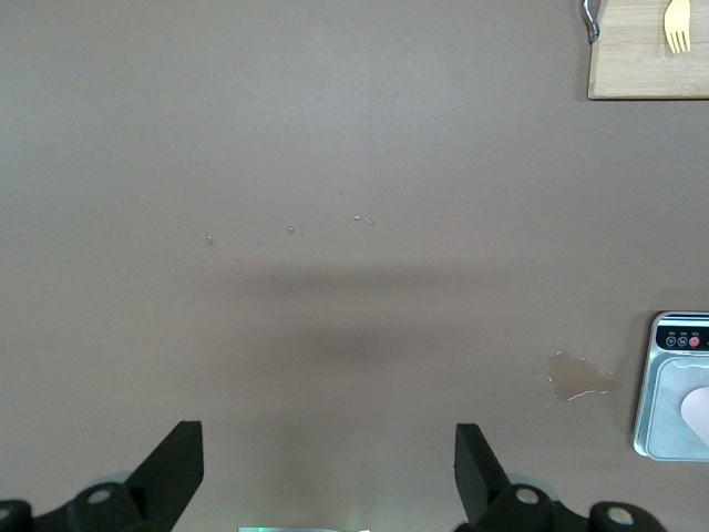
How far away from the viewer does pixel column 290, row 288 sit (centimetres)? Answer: The camera is 55.2 cm from pixel column 290, row 288.
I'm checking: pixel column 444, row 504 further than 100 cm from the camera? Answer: No.
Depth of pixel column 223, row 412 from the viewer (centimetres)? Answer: 59.3 cm, roughly.
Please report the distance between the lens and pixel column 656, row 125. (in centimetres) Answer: Its depth is about 49.9 cm.
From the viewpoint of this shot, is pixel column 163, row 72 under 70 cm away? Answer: Yes.
